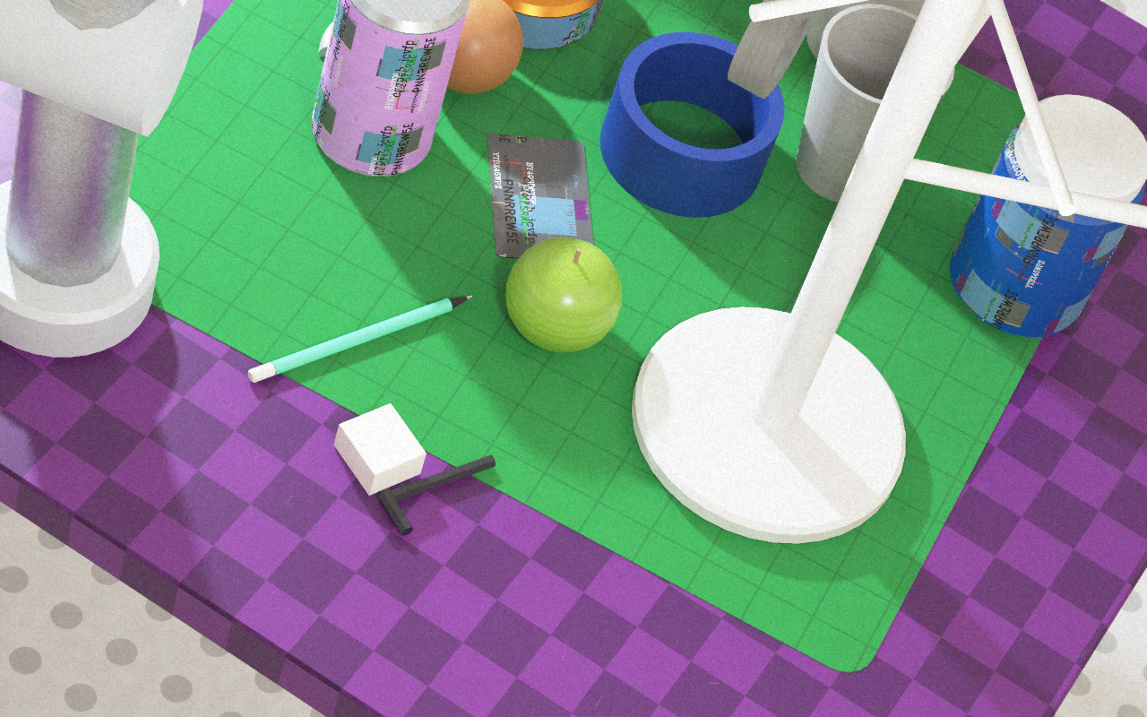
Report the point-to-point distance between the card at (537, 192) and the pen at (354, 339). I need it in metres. 0.15 m.
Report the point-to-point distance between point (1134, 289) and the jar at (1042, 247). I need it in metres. 0.12 m.
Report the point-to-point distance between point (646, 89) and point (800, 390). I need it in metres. 0.24 m.
